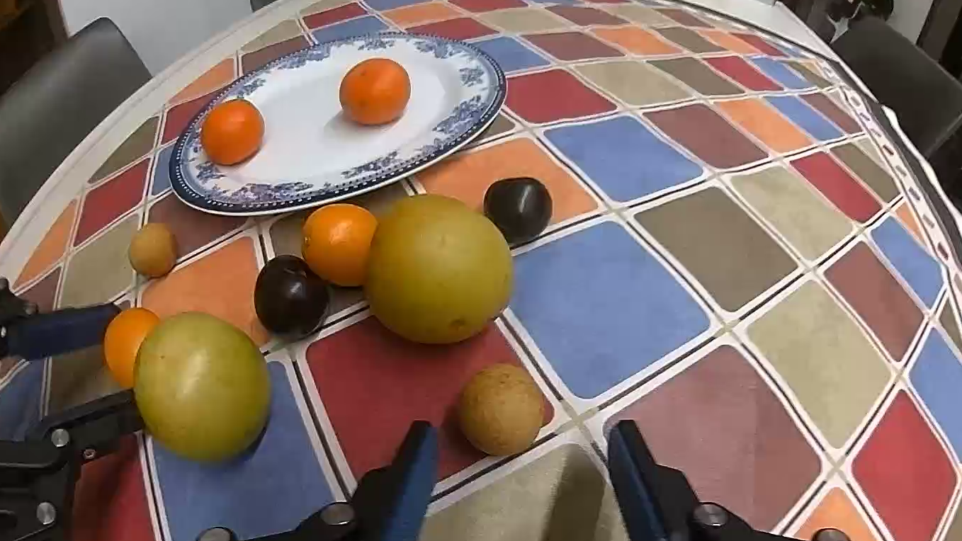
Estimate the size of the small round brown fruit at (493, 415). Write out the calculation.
Physical size ≈ 2.6 cm
Edge pixels: (463, 437), (537, 385)
Size in the image = sqrt((537 - 463)^2 + (437 - 385)^2) = 90 px
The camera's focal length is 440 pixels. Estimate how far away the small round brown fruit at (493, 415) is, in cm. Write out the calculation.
Distance from the camera = focal length * physical size / size in the image = 440 * 2.6 / 90 = 12.7 cm
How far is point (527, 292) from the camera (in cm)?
16.6
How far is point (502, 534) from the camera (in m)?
0.117
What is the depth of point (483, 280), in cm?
12.6
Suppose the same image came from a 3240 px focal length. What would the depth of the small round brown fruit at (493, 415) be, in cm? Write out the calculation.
Distance from the camera = focal length * physical size / size in the image = 3240 * 2.6 / 90 = 93.6 cm
